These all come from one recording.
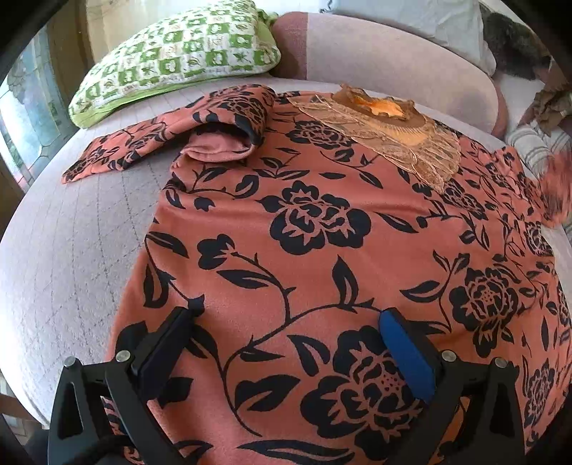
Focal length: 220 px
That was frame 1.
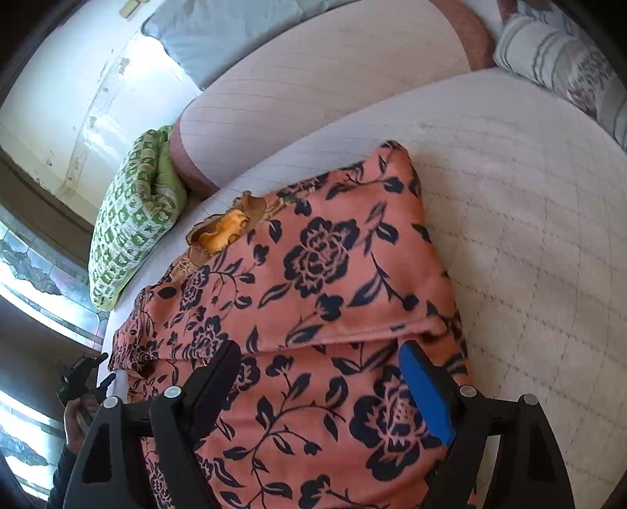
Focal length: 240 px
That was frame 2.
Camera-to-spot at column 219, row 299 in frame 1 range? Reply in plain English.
That's 4.4 in.

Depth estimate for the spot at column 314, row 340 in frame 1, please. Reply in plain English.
The camera is 4.0 in from the spot at column 314, row 340 in frame 1.

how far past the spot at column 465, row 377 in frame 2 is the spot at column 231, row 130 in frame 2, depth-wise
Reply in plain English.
Just about 11.4 in.

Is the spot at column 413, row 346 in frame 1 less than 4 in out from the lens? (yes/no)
yes

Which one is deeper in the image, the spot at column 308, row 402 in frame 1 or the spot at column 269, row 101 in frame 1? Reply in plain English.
Looks like the spot at column 269, row 101 in frame 1.

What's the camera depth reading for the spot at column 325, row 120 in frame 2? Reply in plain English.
I'd estimate 13.5 in.

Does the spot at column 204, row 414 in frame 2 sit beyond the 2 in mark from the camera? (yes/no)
yes

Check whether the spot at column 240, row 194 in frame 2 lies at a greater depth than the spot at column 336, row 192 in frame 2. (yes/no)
yes

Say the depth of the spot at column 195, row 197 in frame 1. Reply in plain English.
Looks like 5.9 in.

